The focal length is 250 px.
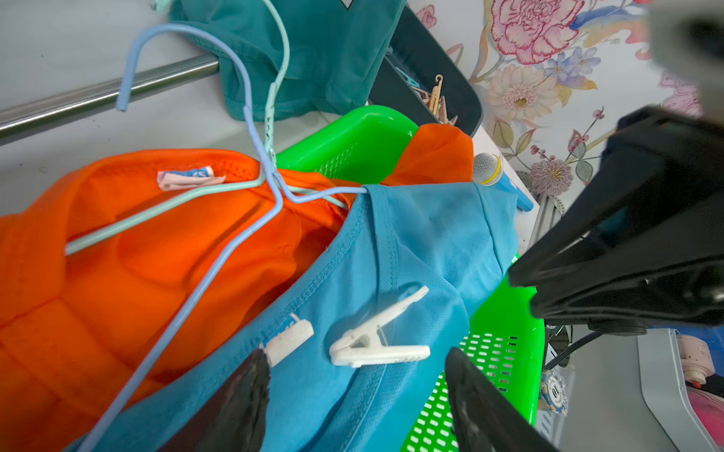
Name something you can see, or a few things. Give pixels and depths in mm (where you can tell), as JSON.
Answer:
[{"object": "blue wire hanger", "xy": [209, 276]}, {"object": "white clothespin", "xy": [377, 344], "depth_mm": 141}, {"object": "light blue t-shirt", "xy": [422, 251], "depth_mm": 185}]

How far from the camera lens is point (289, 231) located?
0.163 metres

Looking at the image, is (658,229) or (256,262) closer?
(658,229)

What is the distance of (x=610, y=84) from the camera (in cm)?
46.8

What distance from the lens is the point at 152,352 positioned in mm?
96

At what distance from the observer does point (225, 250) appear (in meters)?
0.118

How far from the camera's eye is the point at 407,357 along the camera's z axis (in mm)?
144

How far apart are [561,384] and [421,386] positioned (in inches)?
9.75

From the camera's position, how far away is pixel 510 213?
0.785ft

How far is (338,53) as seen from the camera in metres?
0.255

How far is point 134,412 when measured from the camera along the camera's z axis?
90 mm

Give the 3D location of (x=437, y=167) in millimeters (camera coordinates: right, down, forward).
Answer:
(74, -47, 239)

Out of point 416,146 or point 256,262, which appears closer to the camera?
point 256,262

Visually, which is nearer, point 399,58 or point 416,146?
point 416,146

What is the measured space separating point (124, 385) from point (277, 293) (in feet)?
0.229

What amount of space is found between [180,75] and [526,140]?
26.06 inches

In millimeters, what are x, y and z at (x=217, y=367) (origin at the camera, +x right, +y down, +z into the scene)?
(-62, 61, 112)

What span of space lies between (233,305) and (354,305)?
66mm
